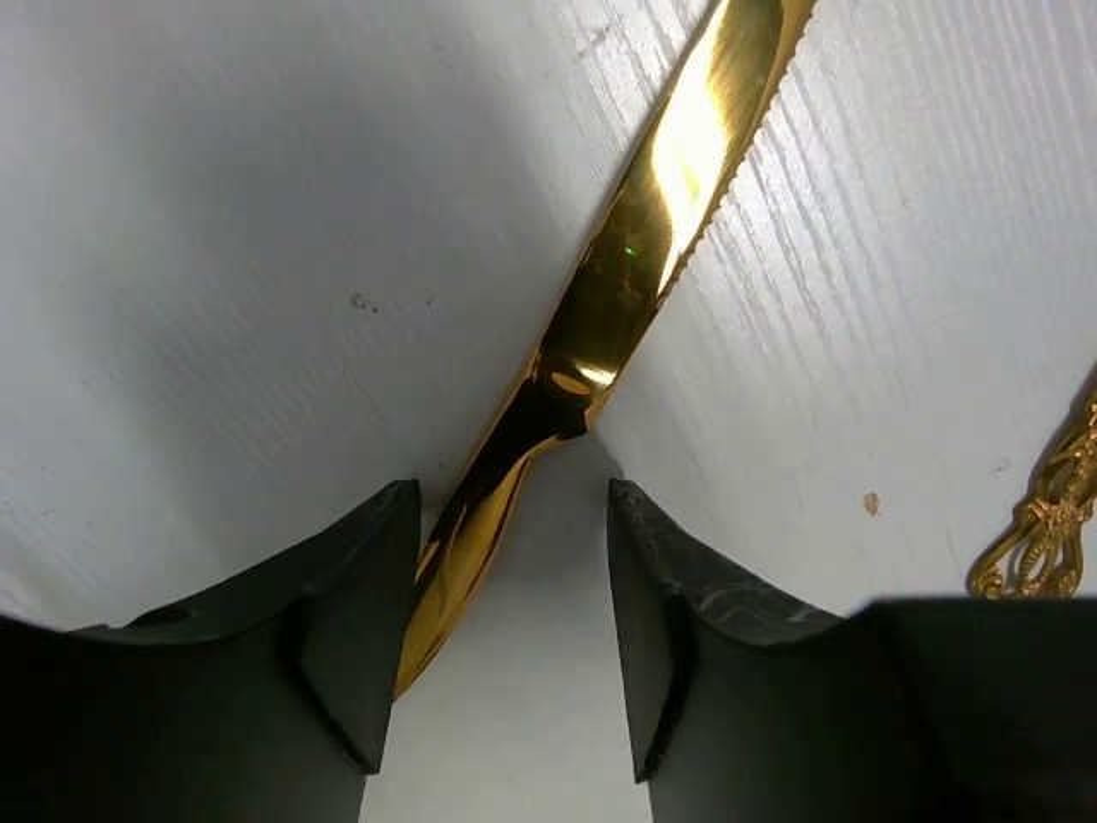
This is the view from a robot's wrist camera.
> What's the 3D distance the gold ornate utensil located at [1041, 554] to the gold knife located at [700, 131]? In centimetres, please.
about 13.1 centimetres
